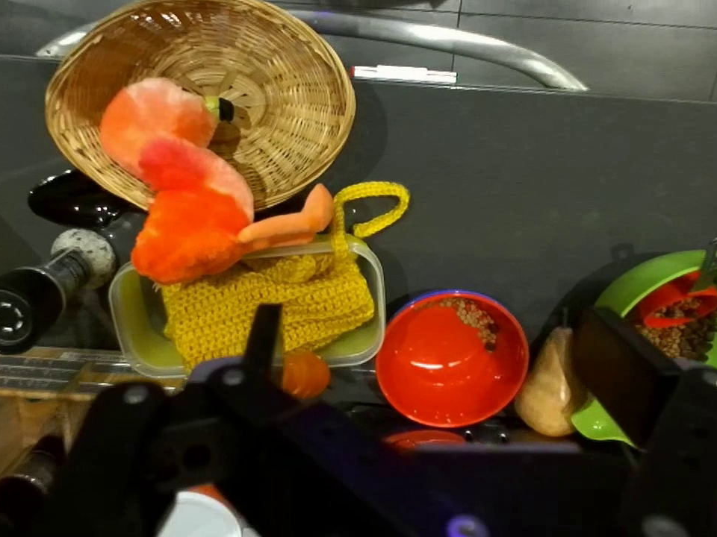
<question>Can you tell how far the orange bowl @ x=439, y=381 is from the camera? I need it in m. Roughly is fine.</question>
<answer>0.56 m</answer>
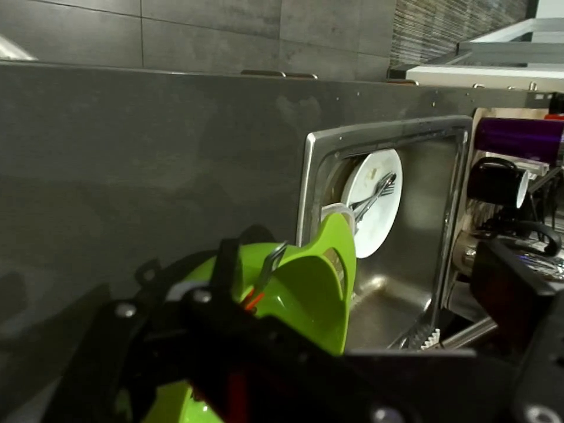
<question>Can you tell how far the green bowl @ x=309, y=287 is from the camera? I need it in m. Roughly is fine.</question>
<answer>0.36 m</answer>
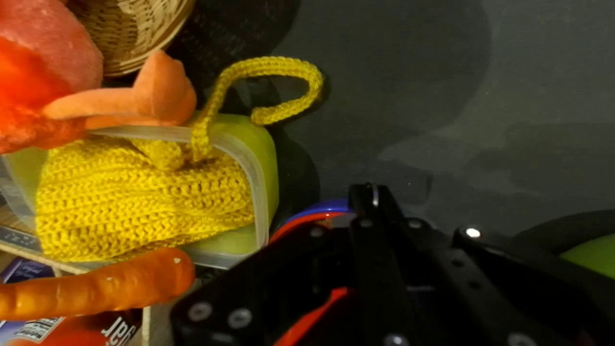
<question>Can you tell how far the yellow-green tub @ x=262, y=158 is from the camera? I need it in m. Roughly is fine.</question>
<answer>0.25 m</answer>
